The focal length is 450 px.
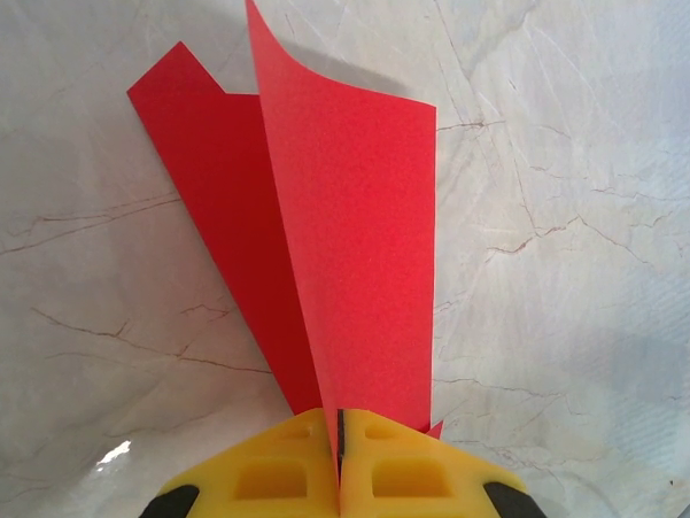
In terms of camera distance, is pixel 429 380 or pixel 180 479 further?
pixel 429 380

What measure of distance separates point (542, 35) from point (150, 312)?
170 mm

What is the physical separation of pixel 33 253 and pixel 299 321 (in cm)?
5.9

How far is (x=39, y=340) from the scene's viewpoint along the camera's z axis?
3.34 inches

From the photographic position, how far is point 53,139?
0.082 meters

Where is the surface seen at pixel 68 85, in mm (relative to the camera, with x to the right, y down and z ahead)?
(-52, -32, 83)

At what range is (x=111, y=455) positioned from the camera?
0.095 meters

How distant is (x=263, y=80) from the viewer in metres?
0.103

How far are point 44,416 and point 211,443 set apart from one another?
0.125 feet

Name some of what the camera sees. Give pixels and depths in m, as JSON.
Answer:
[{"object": "red paper", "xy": [355, 250], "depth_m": 0.123}]

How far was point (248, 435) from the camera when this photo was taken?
0.116 meters

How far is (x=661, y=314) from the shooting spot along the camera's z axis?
0.954 ft

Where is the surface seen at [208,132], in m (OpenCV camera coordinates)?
(-0.029, -0.027, 0.097)

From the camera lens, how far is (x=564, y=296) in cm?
20.9

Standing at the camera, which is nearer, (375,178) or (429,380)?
(375,178)

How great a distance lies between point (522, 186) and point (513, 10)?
0.063 metres

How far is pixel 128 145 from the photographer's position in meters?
0.090

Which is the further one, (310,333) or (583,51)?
(583,51)
